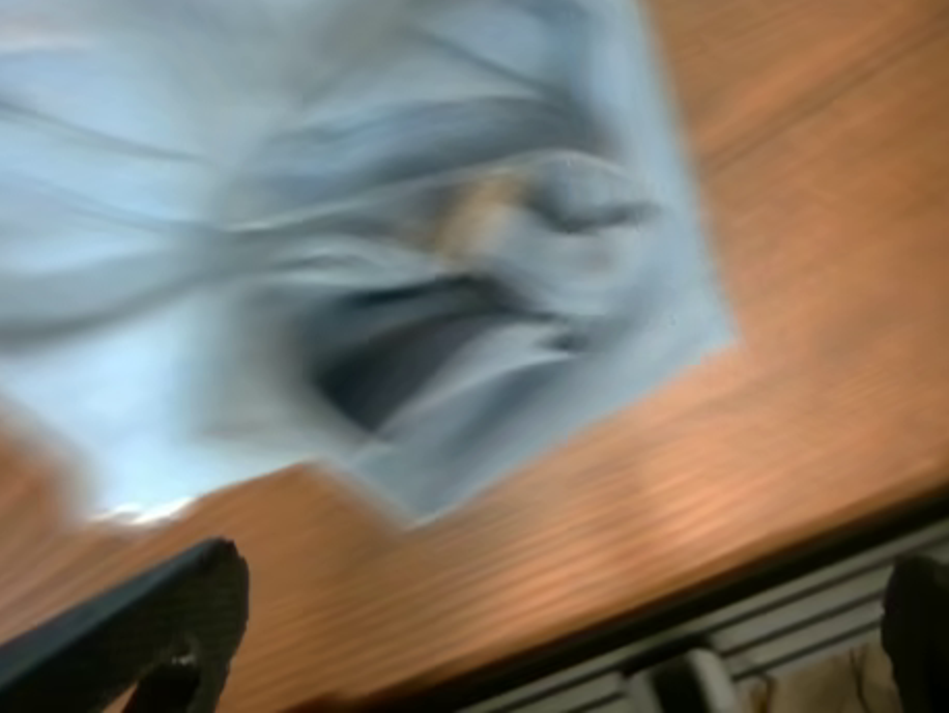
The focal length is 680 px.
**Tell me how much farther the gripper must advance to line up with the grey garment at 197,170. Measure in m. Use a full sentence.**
Along the gripper's pointing direction, the grey garment at 197,170 lies ahead of the fingertips by 0.136 meters.

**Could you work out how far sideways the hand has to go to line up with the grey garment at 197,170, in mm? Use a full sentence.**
In the left-right direction, the grey garment at 197,170 is displaced from the claw by 114 millimeters to the left.

